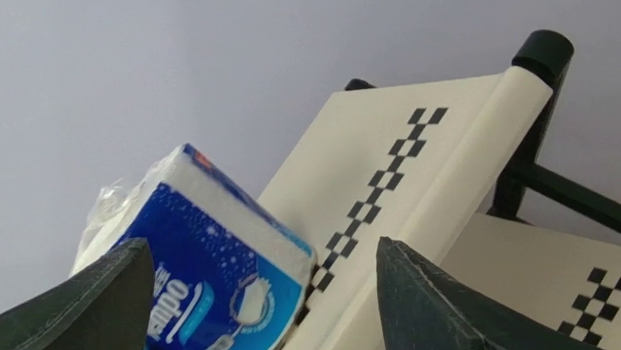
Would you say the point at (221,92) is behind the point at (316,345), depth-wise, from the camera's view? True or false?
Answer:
True.
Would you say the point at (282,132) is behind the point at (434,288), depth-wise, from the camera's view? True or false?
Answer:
True.
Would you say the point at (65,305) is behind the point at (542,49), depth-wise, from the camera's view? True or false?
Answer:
False.
